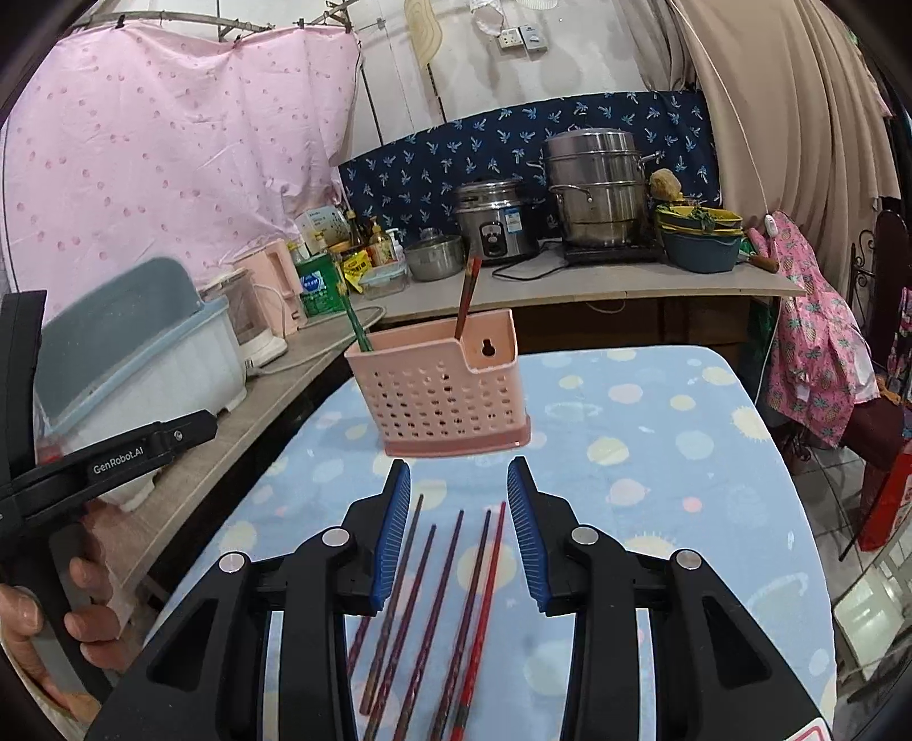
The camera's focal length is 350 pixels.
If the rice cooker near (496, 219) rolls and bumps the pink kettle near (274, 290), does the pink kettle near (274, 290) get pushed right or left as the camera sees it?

Left.

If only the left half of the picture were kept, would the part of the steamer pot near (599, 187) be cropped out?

Yes.

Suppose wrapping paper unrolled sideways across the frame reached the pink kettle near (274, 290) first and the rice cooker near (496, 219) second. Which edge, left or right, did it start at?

Left.

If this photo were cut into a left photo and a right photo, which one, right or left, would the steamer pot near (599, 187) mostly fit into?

Right.

